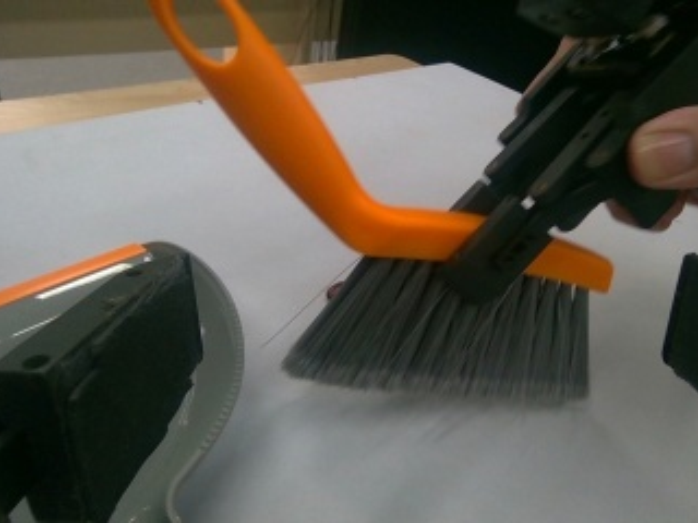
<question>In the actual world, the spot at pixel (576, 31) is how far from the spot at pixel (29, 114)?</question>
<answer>I'd say 427 millimetres.</answer>
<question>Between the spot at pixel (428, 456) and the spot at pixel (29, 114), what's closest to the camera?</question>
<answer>The spot at pixel (428, 456), I think.</answer>
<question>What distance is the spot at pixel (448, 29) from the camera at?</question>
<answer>Roughly 1137 millimetres from the viewpoint.</answer>
